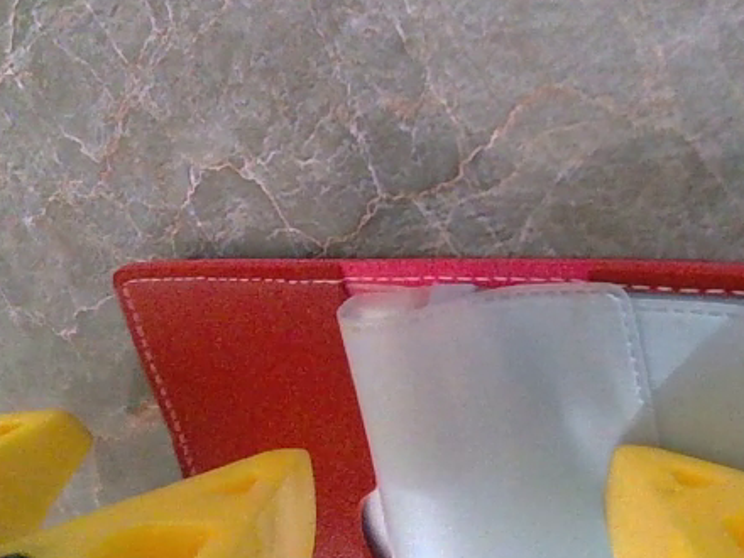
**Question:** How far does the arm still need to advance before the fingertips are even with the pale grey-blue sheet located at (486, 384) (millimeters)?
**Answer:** Estimated 11 mm.

